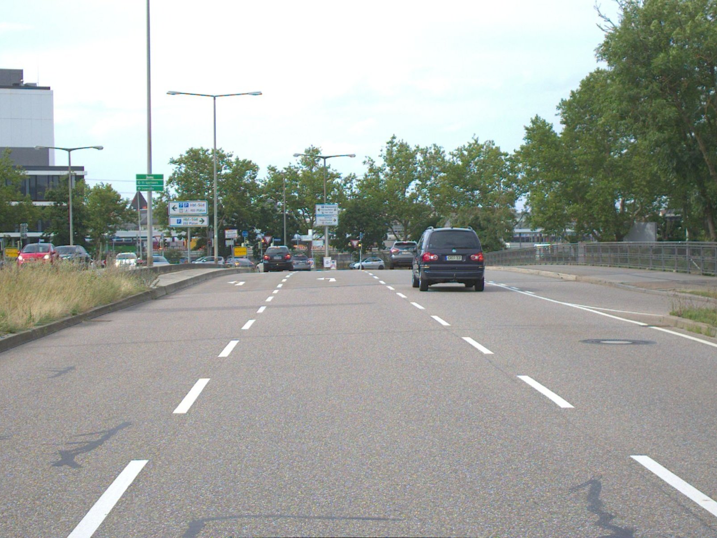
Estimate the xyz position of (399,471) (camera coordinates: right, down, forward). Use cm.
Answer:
(26, 130, 995)

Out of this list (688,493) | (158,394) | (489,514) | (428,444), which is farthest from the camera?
(158,394)

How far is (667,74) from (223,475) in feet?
122

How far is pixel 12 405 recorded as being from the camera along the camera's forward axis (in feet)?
46.7

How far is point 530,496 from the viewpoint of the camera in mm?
8915

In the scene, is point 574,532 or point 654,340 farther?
point 654,340

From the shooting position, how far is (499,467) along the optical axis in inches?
393

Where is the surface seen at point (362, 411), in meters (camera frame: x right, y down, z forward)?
(0.04, 1.23, 13.30)

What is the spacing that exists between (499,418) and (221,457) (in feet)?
9.90

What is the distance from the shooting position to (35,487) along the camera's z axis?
31.0 ft

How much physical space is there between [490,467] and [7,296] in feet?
60.2

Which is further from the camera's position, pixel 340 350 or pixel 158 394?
pixel 340 350

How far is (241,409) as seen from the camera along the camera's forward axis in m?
13.6

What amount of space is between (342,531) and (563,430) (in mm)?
4376

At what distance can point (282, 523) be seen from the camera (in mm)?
8145

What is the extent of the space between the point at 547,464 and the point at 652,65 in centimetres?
3740

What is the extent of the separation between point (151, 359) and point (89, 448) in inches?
320

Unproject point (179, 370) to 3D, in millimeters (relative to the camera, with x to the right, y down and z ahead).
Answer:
(-2079, 1160, 17775)

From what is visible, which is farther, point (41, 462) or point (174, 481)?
point (41, 462)

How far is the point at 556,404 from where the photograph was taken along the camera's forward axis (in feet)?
45.3

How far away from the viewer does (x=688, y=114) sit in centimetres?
4392

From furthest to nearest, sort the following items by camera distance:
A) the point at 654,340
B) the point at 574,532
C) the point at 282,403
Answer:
the point at 654,340, the point at 282,403, the point at 574,532

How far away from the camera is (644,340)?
73.1ft
